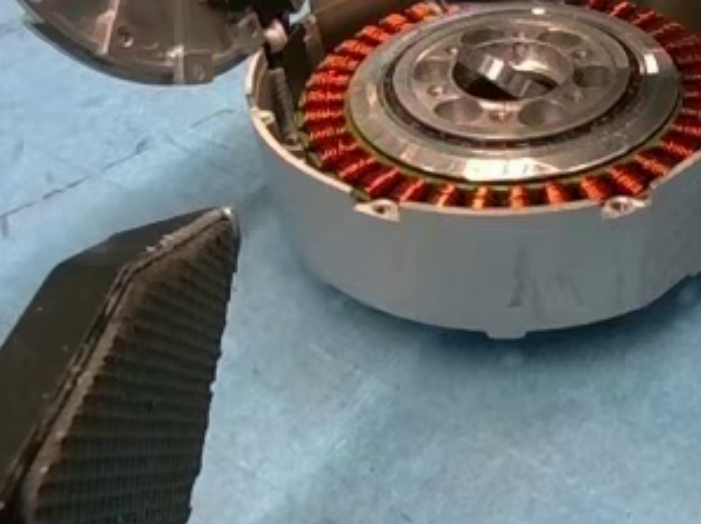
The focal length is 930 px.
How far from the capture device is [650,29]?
17.2 cm

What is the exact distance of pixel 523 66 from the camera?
16.4 cm

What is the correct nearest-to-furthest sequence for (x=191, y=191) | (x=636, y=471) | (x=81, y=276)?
(x=81, y=276), (x=636, y=471), (x=191, y=191)

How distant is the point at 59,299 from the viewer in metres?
0.08

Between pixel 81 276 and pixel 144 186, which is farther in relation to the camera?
pixel 144 186

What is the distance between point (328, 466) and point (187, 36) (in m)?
0.07

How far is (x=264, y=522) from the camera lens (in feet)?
0.45

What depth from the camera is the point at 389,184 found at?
0.15 m

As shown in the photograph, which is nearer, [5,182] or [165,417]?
[165,417]

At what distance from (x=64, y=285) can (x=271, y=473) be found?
68 millimetres

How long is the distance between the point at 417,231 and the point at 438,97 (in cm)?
3.6

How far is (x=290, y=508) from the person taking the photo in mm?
137

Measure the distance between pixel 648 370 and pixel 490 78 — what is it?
58 millimetres

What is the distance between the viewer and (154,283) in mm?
85

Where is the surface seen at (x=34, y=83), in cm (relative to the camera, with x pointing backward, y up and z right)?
(-24.7, 4.7, -8.1)

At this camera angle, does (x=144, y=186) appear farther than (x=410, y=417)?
Yes

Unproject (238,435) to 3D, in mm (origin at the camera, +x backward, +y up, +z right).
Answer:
(-149, -26, -17)

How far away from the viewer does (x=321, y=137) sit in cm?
16.2

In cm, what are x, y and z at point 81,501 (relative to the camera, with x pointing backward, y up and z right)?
(-7.1, -1.7, -1.9)

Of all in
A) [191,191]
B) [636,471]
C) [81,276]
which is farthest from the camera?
[191,191]

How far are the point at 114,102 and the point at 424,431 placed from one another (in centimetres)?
13.1

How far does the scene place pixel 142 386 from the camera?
82 mm

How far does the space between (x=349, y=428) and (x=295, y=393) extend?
0.01 metres
